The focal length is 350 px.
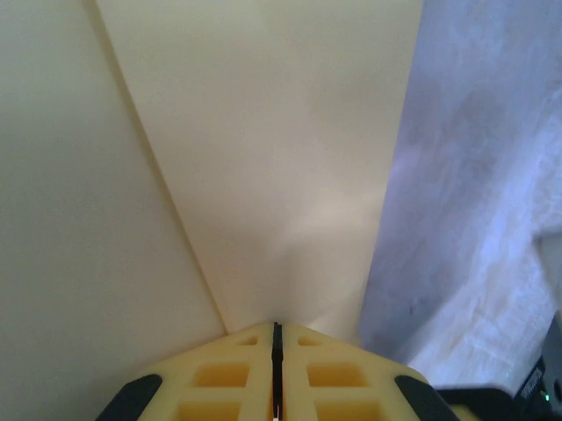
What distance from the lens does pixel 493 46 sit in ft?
0.44

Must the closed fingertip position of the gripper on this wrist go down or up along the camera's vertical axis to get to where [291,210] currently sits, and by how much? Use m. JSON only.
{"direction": "up", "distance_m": 0.035}

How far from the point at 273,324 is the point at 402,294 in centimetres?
7.0

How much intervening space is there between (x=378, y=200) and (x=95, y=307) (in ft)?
0.28

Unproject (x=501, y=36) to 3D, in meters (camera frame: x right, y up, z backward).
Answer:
(0.090, 0.071, -0.136)

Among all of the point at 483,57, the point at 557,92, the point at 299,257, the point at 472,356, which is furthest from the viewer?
the point at 472,356

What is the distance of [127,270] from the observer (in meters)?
0.07

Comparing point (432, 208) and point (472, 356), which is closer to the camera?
point (432, 208)

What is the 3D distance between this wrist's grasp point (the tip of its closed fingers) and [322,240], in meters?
0.03

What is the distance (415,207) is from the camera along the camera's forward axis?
0.414 ft

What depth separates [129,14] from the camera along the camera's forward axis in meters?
0.06

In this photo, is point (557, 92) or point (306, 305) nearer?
point (306, 305)

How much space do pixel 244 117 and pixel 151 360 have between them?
0.06 m

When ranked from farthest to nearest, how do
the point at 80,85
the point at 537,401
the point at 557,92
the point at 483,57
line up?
the point at 537,401, the point at 557,92, the point at 483,57, the point at 80,85

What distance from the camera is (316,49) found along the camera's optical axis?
0.264 ft

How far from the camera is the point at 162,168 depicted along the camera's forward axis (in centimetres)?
6.4

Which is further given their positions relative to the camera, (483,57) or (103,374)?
(483,57)

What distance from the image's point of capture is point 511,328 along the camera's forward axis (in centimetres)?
25.5

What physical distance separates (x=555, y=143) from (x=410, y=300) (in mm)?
161

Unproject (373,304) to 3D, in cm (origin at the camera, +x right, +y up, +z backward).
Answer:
(3.5, -3.3, -12.4)

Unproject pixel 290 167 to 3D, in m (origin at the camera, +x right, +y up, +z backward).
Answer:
(0.004, 0.011, -0.085)

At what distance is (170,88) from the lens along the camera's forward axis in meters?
0.06

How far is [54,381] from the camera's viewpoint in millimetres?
62

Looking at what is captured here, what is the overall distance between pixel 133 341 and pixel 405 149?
0.10 meters

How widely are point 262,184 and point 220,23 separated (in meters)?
0.03

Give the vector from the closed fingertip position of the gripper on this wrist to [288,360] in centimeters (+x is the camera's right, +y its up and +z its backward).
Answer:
(0.2, 0.5, 2.4)

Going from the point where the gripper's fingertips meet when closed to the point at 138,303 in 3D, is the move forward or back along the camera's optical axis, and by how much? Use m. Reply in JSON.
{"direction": "back", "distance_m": 0.025}
